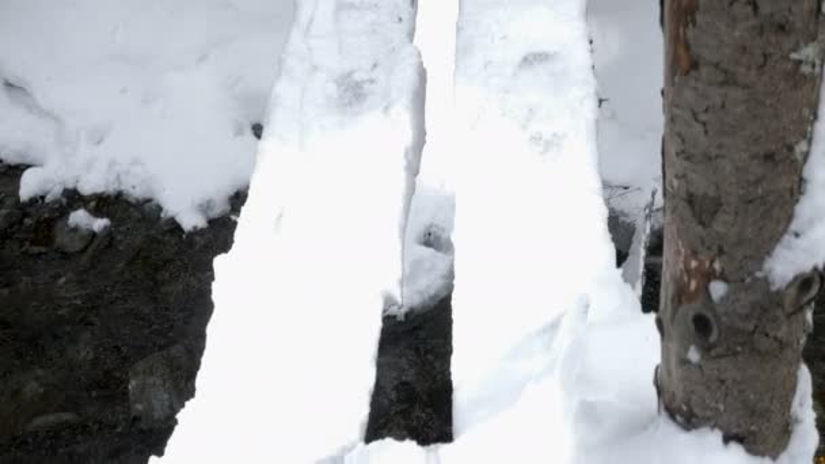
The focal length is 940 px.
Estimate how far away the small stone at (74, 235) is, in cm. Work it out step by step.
Edges: (54, 227), (88, 245)
True span ≈ 14.1 cm
Span in pixels = √((88 − 54)² + (245 − 227)²) = 38 px
Depth = focal length × true span ÷ span in pixels = 940 × 14.1 ÷ 38 = 348.8 cm
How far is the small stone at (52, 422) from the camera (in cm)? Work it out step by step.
Edges: (26, 426), (78, 415)
True span ≈ 18.2 cm
Span in pixels = √((78 − 26)² + (426 − 415)²) = 53 px
Depth = focal length × true span ÷ span in pixels = 940 × 18.2 ÷ 53 = 322.8 cm
